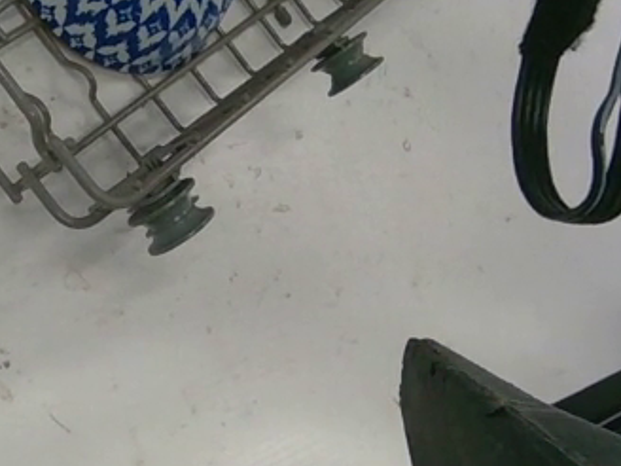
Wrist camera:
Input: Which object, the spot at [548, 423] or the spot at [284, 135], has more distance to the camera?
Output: The spot at [284, 135].
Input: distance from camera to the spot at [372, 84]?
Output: 49.4 centimetres.
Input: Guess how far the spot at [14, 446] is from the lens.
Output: 32.8 centimetres.
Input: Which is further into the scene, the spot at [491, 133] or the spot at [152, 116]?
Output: The spot at [491, 133].
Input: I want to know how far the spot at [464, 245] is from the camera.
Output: 51.4 centimetres.
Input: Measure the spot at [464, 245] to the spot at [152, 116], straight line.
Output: 21.4 centimetres.
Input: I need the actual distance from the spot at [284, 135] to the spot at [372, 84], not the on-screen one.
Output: 7.6 centimetres.
